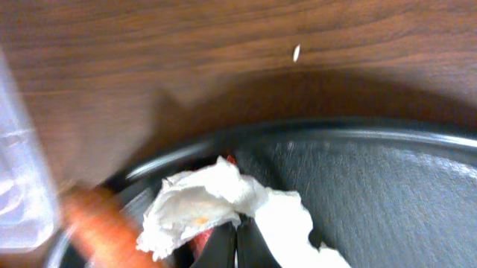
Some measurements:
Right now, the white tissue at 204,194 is 1.6 centimeters from the gripper tips.
